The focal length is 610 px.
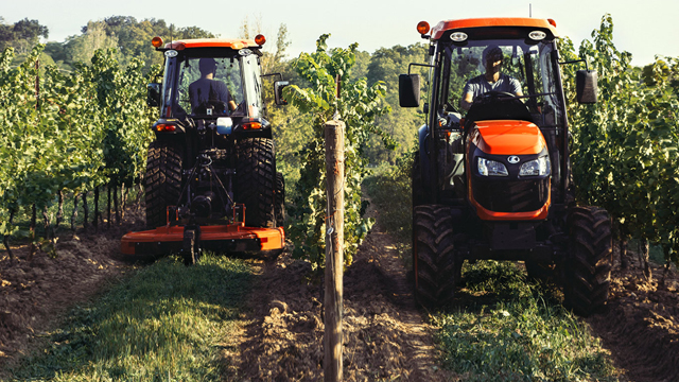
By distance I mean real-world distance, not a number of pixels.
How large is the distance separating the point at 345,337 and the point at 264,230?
8.78ft

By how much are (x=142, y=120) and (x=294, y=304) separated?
24.4ft

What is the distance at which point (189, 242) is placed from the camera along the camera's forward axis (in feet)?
22.4

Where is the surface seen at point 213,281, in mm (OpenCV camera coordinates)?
(-1372, 990, 6699)

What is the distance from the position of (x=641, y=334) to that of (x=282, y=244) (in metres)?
4.01

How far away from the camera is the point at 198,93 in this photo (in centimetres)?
816

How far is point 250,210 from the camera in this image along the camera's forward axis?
25.6 feet

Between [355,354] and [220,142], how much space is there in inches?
173

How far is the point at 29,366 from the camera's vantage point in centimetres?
448

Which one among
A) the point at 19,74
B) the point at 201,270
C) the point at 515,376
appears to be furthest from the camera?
the point at 19,74

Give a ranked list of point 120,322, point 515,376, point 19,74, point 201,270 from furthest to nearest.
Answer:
1. point 19,74
2. point 201,270
3. point 120,322
4. point 515,376

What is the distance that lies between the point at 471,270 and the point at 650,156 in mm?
2279

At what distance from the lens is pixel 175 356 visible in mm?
4523

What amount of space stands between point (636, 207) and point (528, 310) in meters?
1.98

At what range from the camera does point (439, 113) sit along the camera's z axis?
6133 mm

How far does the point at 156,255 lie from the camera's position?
26.2ft

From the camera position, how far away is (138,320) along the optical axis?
17.0 feet

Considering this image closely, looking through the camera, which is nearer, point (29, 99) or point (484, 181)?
point (484, 181)

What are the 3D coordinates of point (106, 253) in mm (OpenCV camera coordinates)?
(-3201, 853, 8438)

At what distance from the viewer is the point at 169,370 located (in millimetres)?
4215

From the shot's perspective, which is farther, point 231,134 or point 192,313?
point 231,134

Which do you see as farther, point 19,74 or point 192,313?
point 19,74

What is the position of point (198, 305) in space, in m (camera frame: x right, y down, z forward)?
(-1.34, 1.08, 5.83)
